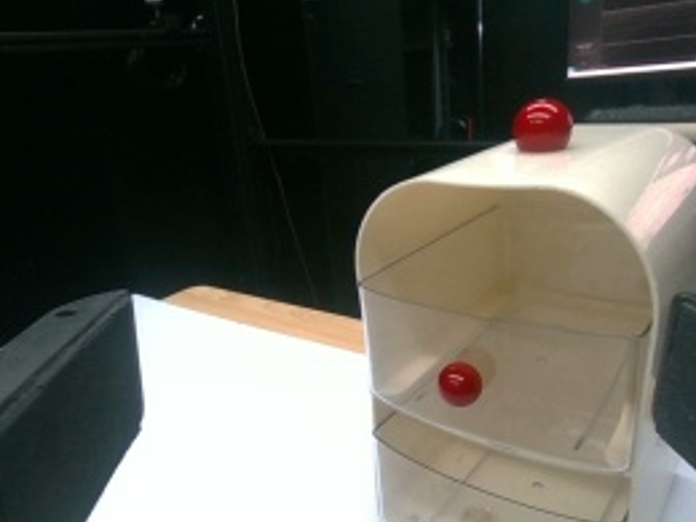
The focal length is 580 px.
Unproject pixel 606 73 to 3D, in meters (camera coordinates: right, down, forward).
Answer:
(0.653, -0.473, 1.500)

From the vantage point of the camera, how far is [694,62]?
4.547ft

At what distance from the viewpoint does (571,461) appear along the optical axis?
0.225 meters

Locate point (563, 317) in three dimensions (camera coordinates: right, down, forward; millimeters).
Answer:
(132, 35, 360)

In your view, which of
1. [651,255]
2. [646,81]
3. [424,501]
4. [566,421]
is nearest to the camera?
[651,255]

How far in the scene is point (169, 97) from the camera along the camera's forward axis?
1559 mm

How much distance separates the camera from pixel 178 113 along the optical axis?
5.205ft

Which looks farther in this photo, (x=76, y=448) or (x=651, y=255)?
(x=651, y=255)

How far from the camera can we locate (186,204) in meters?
1.643

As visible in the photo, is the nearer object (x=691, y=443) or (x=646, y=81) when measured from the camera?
(x=691, y=443)

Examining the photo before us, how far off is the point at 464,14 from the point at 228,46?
3.023 ft

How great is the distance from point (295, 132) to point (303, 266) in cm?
44.8

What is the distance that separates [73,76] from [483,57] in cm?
137.6

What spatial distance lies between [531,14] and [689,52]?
68.2cm

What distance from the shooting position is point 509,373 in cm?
22.4

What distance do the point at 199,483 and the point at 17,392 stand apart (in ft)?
1.174

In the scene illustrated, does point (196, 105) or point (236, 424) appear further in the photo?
point (196, 105)

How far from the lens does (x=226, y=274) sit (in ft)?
5.894

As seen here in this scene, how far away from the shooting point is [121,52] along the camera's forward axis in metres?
1.425

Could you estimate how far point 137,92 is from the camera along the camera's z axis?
1476 millimetres

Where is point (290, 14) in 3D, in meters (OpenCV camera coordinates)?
(-0.162, -0.689, 1.644)

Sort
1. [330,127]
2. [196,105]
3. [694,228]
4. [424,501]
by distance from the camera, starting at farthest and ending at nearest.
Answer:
1. [330,127]
2. [196,105]
3. [424,501]
4. [694,228]

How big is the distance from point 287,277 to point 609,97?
1078mm
